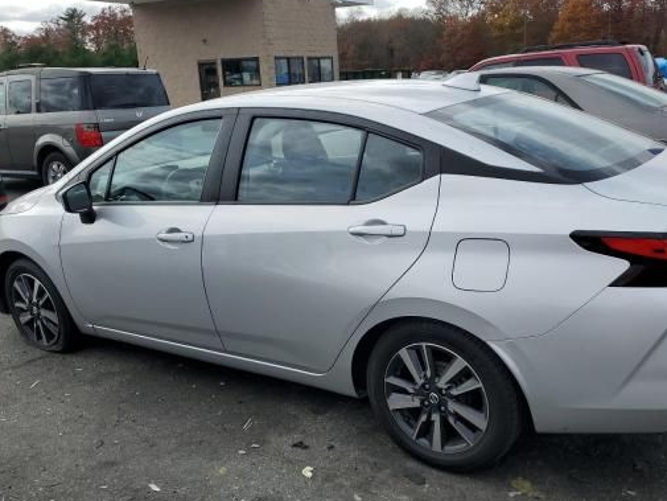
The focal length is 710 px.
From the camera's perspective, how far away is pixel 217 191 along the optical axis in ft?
11.5

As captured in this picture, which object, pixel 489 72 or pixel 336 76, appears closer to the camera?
pixel 489 72

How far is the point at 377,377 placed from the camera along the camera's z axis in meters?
3.04

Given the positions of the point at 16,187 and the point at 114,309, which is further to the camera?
the point at 16,187

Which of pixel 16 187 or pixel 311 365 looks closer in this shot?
pixel 311 365

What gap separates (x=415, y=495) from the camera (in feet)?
9.29

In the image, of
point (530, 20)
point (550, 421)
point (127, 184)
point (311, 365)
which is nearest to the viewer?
point (550, 421)

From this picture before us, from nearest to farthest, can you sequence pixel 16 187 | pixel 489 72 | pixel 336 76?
pixel 489 72
pixel 16 187
pixel 336 76

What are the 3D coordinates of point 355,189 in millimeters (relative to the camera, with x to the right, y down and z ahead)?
(98, -263, 3067)

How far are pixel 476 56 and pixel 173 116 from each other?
74.6m

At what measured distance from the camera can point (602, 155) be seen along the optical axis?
3.01 m

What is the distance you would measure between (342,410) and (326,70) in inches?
1033

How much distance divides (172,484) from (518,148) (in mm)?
2049

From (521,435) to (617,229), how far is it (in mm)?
977

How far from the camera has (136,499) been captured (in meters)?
2.98

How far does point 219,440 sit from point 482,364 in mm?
1415

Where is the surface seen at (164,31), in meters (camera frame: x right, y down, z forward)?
(-6.19, -8.04, 26.58)

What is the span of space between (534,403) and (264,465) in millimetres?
1251

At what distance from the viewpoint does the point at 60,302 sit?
441 cm

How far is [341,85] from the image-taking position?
3767 mm

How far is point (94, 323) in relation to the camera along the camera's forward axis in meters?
4.23

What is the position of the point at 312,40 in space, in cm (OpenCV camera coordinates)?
(-79, -805, 2745)

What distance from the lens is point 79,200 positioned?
3.91m
